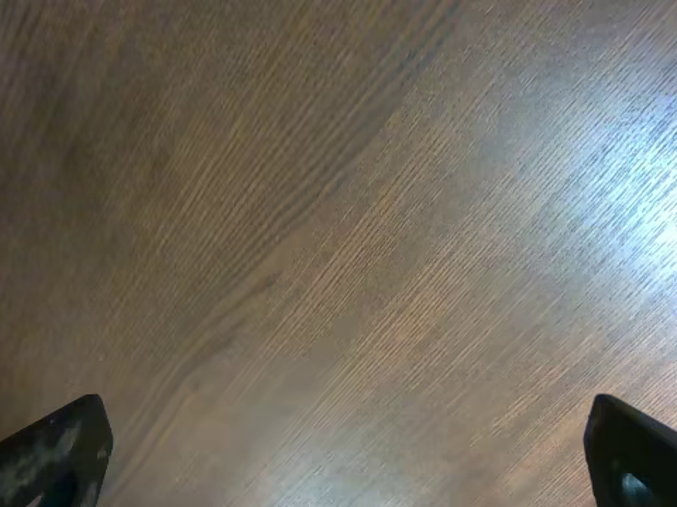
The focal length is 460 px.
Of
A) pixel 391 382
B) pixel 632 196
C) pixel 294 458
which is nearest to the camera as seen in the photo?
pixel 632 196

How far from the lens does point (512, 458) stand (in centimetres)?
32.3

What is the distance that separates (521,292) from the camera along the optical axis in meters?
0.28

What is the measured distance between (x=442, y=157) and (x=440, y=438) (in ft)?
0.65

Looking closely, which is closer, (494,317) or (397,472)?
(494,317)

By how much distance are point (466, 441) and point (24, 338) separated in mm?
304

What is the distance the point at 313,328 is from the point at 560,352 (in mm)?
160

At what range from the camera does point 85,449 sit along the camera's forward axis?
0.270 ft

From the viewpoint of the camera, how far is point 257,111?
245 millimetres

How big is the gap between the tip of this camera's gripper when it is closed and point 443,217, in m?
0.18

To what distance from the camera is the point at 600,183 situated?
0.826 feet

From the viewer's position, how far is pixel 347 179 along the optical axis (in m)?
0.26

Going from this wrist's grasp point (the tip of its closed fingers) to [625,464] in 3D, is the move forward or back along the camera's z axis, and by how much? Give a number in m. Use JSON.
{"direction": "back", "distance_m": 0.018}

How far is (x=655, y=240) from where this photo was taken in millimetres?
262

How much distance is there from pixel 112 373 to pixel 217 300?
0.310 feet

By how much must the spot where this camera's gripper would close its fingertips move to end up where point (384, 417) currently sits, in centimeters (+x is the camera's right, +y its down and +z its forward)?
(2.9, 7.8, 21.9)

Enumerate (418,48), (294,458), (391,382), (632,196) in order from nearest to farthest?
(418,48)
(632,196)
(391,382)
(294,458)

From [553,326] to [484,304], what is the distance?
0.05 metres

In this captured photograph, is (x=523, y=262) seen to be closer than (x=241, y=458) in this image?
Yes

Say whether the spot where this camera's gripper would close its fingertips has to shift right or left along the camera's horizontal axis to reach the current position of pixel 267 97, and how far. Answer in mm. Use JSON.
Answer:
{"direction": "left", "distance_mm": 40}

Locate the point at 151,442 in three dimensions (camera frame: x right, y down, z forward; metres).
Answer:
(-0.132, 0.135, 0.328)

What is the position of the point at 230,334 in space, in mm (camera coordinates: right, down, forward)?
(-68, 52, 294)

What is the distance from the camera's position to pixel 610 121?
0.24 metres

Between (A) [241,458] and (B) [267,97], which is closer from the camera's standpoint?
(B) [267,97]

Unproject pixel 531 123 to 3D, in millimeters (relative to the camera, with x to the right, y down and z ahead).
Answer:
(103, -70, 241)

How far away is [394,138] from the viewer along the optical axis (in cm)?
24.7

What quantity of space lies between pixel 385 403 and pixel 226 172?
0.18 metres
